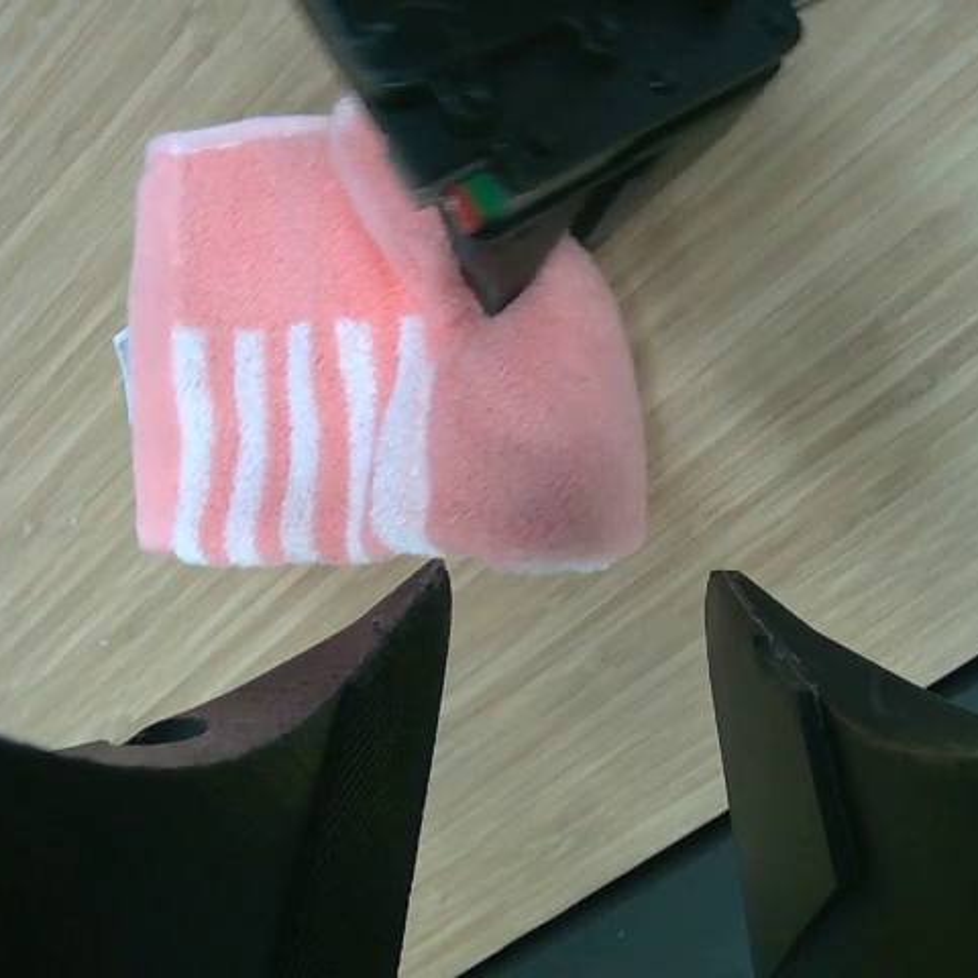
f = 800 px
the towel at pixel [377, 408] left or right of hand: Left.
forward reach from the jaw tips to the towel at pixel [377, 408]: 2.9 inches.
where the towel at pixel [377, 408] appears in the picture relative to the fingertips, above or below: Above.
